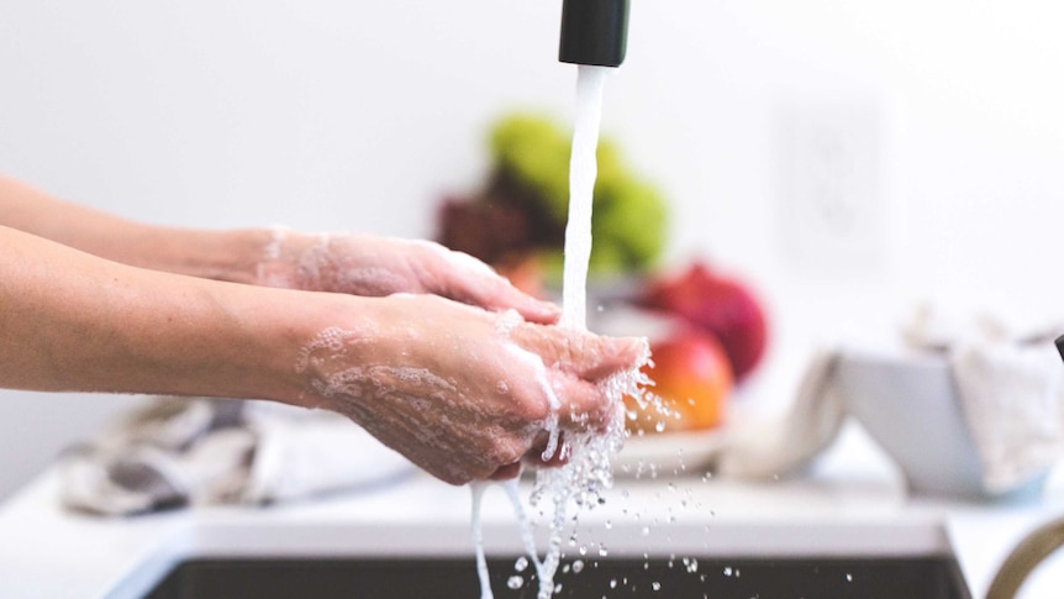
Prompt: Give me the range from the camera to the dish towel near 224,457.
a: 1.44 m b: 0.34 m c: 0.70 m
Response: a

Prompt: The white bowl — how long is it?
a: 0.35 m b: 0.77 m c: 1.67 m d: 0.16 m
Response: d

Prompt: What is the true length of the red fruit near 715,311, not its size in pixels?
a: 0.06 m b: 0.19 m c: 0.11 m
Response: c

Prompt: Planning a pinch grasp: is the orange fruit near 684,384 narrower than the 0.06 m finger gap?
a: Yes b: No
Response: b

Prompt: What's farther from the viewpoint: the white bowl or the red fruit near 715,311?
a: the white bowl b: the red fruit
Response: b

